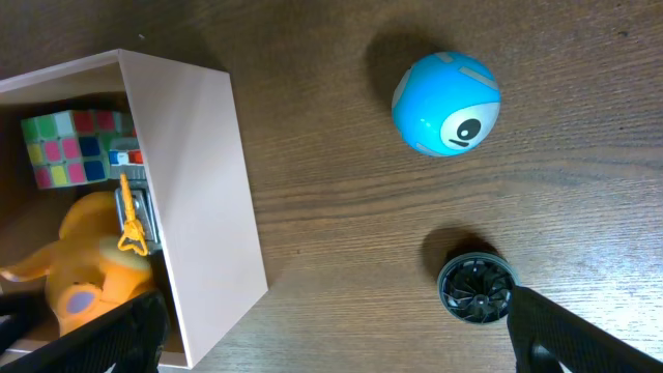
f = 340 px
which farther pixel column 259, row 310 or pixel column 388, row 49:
pixel column 259, row 310
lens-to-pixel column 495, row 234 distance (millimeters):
235
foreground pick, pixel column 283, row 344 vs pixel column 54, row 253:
pixel column 54, row 253
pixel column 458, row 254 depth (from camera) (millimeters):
244
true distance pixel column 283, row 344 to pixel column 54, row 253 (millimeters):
193
